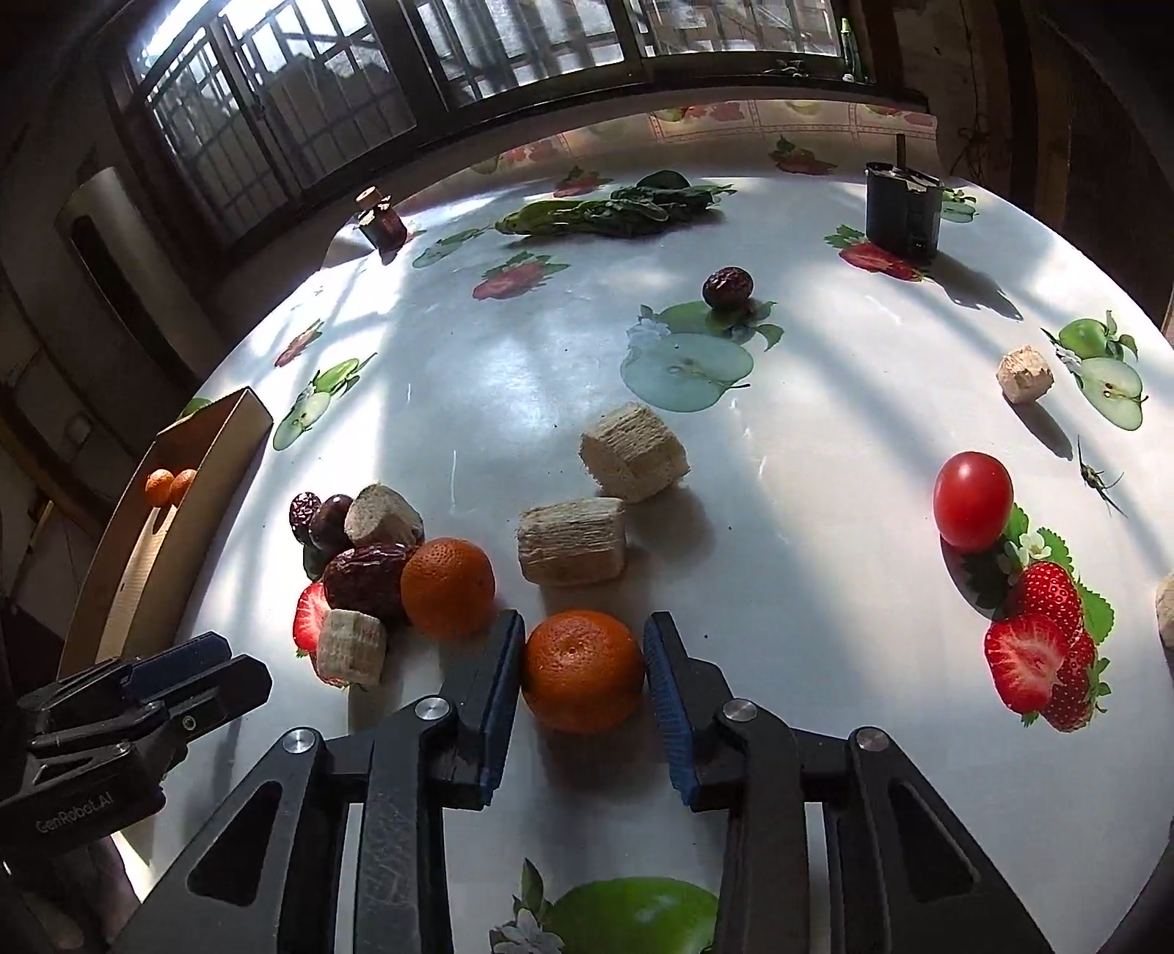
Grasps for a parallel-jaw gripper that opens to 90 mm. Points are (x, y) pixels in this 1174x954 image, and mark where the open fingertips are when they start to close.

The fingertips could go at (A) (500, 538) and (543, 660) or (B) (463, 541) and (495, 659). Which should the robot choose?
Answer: B

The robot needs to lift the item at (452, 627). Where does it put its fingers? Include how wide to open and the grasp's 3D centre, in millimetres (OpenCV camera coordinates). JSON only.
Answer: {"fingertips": [[426, 666], [499, 539]], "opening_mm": 50, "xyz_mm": [-39, 31, 143]}

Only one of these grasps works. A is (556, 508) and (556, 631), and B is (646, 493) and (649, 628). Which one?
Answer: A

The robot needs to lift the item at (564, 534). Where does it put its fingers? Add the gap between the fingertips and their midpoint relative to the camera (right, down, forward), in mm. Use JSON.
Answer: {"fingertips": [[560, 496], [579, 644]], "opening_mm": 55, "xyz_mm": [-4, 18, 142]}

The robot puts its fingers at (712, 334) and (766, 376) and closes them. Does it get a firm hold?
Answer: No

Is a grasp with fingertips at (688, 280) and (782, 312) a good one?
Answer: Yes

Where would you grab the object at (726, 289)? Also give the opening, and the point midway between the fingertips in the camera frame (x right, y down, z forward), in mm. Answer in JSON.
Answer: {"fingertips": [[671, 318], [782, 280]], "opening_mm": 74, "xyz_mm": [79, -110, 210]}

